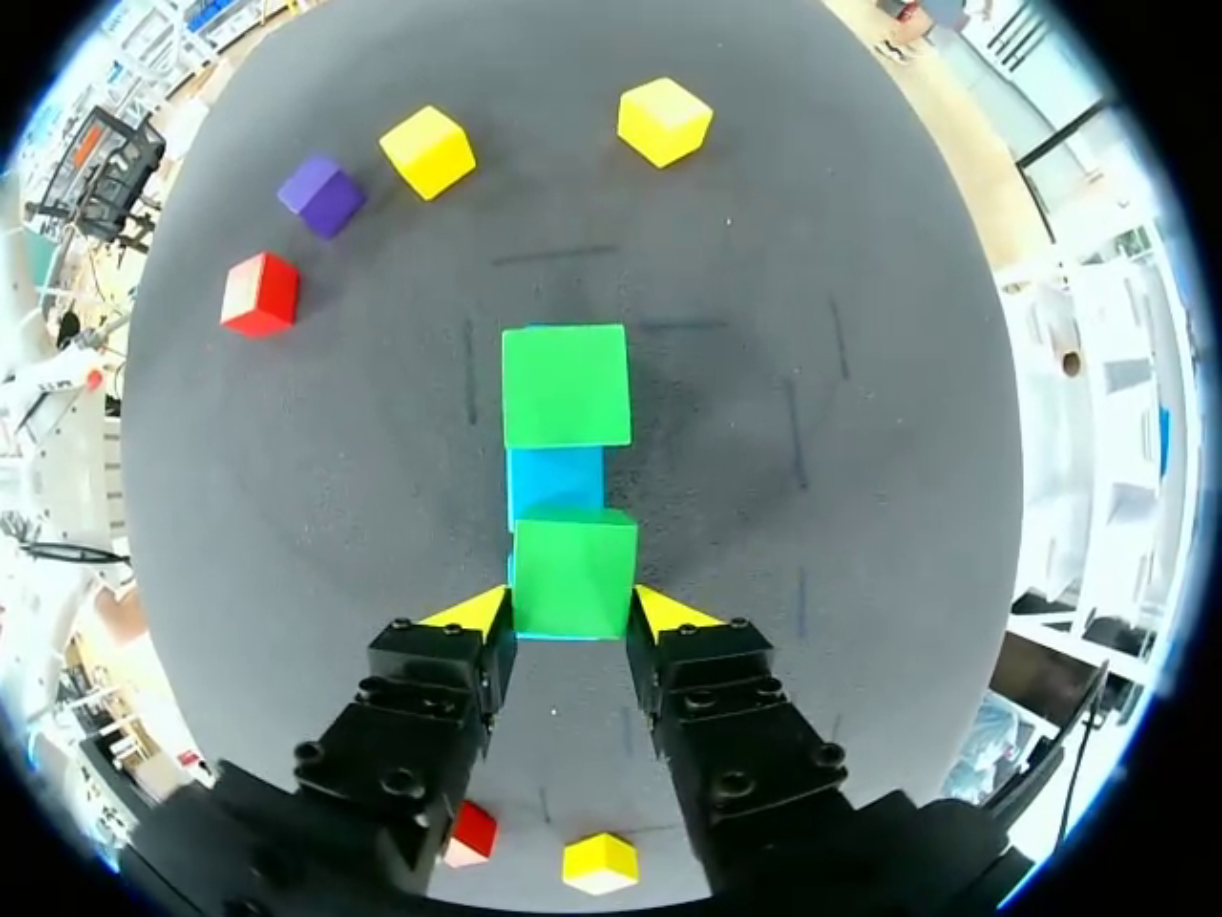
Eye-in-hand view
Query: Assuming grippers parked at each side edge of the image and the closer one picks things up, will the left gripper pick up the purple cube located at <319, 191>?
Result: yes
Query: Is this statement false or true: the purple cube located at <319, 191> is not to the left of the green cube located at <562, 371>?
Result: false
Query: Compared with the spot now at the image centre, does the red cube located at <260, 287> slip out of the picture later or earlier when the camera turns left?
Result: later
